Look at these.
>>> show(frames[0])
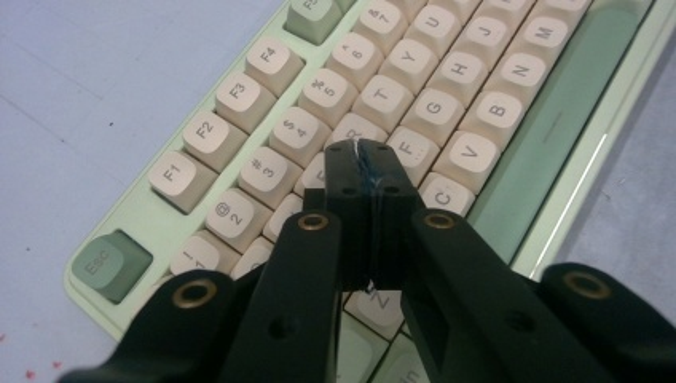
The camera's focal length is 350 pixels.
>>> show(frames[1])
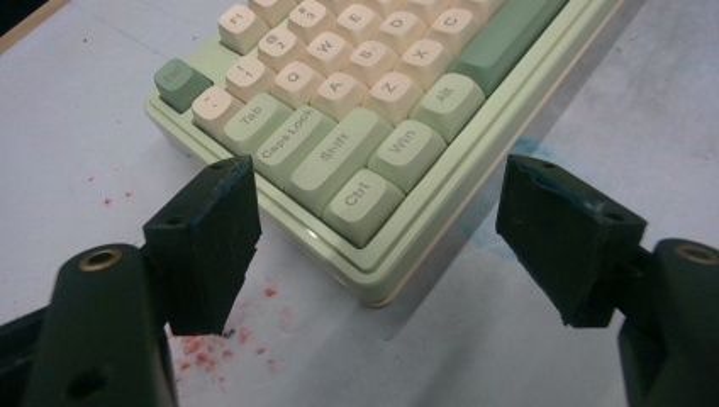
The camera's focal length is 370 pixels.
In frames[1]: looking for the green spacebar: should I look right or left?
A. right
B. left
A.
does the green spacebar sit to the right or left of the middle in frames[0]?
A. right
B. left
A.
